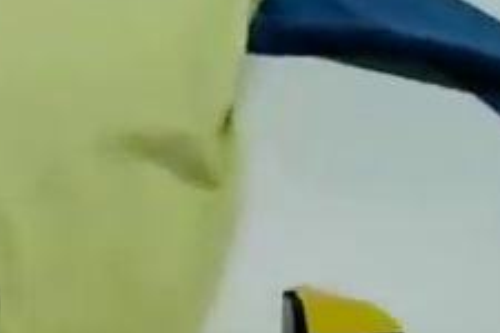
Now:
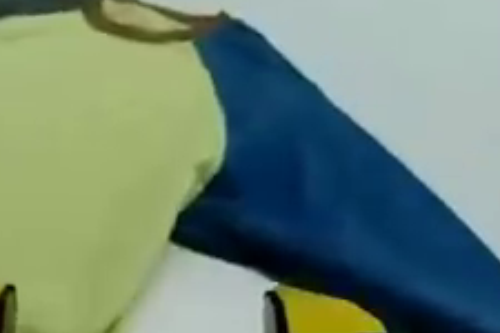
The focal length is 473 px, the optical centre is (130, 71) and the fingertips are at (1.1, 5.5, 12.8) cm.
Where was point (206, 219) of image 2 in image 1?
[270, 31]
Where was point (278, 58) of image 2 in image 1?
out of view
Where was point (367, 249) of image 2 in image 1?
[405, 27]
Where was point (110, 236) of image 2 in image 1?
[192, 58]
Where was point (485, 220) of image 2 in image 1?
[488, 3]
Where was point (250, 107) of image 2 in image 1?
out of view
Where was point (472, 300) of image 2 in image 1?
[499, 50]
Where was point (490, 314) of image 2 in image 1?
out of view
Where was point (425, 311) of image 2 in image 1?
[466, 59]
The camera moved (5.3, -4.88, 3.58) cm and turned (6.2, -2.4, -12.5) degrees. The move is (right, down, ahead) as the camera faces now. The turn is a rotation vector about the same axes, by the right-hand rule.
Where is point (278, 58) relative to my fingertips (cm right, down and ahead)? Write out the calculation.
Match in image 1: out of view, so can't triangulate
Depth: about 33.3 cm
Right of the camera: about 10.8 cm
Down from the camera: about -0.9 cm
From the fingertips = (right, down, depth) - fingertips = (10.8, -0.9, 33.3) - (1.1, 5.5, 12.8) = (9.7, -6.4, 20.5) cm
Between the fingers? no
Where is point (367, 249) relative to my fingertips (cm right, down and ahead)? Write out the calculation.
Match in image 1: (405, 27)
Lens distortion: too large to triangulate
Depth: about 19.1 cm
Right of the camera: about 11.2 cm
Down from the camera: about 8.4 cm
From the fingertips = (right, down, depth) - fingertips = (11.2, 8.4, 19.1) - (1.1, 5.5, 12.8) = (10.1, 2.9, 6.3) cm
Between the fingers? no
